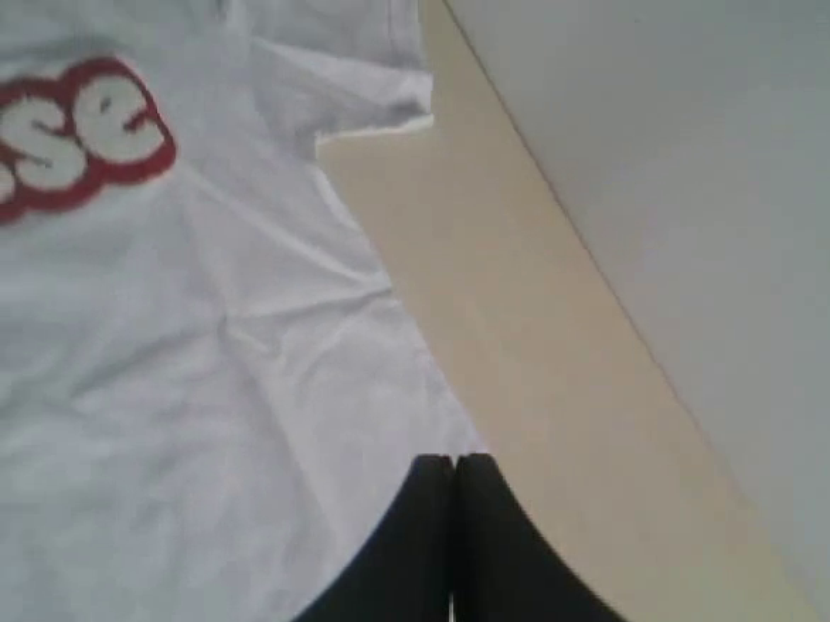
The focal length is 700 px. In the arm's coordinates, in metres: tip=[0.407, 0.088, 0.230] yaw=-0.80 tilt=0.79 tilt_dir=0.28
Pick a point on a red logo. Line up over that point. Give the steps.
Red logo: at (82, 131)
Going straight down, the gripper lands at: (205, 527)
Gap right in the picture ~ -0.083 m
Gap up in the picture ~ 0.181 m
Picture right, in the arm's axes = (cos(yaw), sin(yaw)) = (cos(-0.80), sin(-0.80)) = (0.697, -0.717)
Picture up, in the arm's axes = (-sin(yaw), cos(yaw)) = (0.717, 0.697)
Move = gap right * picture right + gap up * picture up = -0.083 * (0.697, -0.717) + 0.181 * (0.717, 0.697) = (0.072, 0.186) m
Goal = tip + move = (0.407, 0.088) + (0.072, 0.186) = (0.479, 0.274) m
Length of the move = sqrt(0.072**2 + 0.186**2) = 0.199 m
Already lined up (within 0.02 m)? 0.199 >= 0.02, so no
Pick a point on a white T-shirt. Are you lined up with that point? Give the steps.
White T-shirt: at (224, 393)
Going straight down, the gripper lands at: (205, 527)
Gap right in the picture ~ 0.002 m
Gap up in the picture ~ 0.068 m
Picture right, in the arm's axes = (cos(yaw), sin(yaw)) = (cos(-0.80), sin(-0.80)) = (0.697, -0.717)
Picture up, in the arm's axes = (-sin(yaw), cos(yaw)) = (0.717, 0.697)
Move = gap right * picture right + gap up * picture up = 0.002 * (0.697, -0.717) + 0.068 * (0.717, 0.697) = (0.050, 0.046) m
Goal = tip + move = (0.407, 0.088) + (0.050, 0.046) = (0.457, 0.134) m
Length of the move = sqrt(0.050**2 + 0.046**2) = 0.068 m
Lined up (within 0.02 m)? 0.068 >= 0.02, so no
